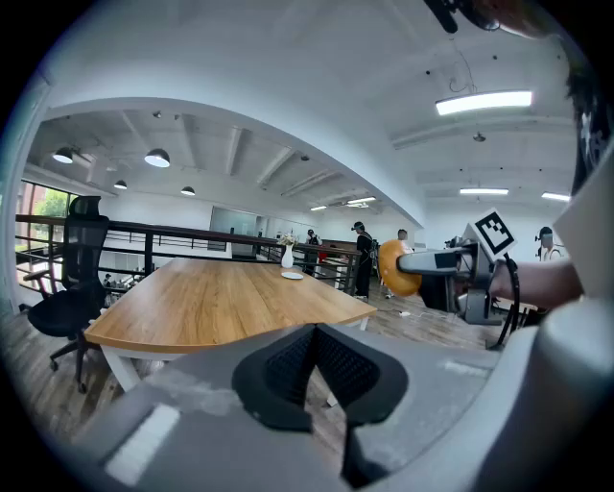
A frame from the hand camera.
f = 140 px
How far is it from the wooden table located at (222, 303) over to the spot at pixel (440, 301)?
0.64 m.
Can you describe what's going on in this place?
This is a wide fisheye view of a bright indoor space with white ceilings, hanging lamps and a wood-look floor. A table with a vase of flowers and a small white dish stands near a dark railing, with a black office chair on the left. Several people are in the background, and gripper devices are visible in the foreground and on the right.
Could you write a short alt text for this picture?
Fisheye view past a gripper's dark jaws toward a table with a flower vase in a bright, open room.
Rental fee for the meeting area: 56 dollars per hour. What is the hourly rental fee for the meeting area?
The meeting area rents for 56 dollars per hour.
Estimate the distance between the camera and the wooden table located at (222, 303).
0.48 m.
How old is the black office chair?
The photo doesn't show how old the chair is.
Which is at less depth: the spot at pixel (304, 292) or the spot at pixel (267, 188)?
The spot at pixel (304, 292).
